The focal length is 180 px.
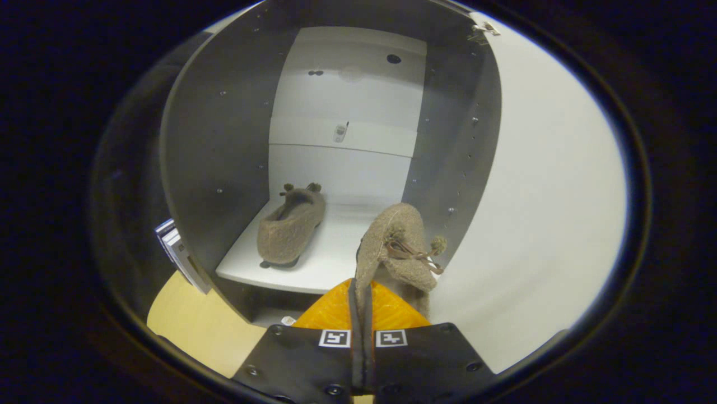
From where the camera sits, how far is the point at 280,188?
1.435 feet

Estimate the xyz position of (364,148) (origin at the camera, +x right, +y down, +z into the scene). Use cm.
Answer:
(0.4, -16.3, 41.4)

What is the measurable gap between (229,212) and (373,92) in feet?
1.36

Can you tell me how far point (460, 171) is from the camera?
0.24 metres

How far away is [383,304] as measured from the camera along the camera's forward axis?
0.10 metres

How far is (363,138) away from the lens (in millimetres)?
401

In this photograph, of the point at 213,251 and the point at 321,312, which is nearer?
the point at 321,312

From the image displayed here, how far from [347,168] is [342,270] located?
281 mm

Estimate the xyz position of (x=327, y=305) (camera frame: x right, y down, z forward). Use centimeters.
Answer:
(-2.3, 7.1, 10.2)

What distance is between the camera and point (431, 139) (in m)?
0.33

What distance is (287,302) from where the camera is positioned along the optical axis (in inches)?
13.92

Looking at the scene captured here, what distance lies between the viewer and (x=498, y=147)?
153mm

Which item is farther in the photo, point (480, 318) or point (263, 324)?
point (263, 324)

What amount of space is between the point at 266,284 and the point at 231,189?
0.596ft

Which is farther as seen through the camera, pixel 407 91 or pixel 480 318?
pixel 407 91

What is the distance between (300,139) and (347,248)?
0.982ft

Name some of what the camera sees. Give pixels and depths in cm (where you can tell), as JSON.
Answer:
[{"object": "open white shoe cabinet", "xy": [224, 139], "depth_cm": 19.3}, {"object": "fuzzy tan pom-pom slipper", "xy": [392, 252]}]

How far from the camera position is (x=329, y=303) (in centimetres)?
10.5
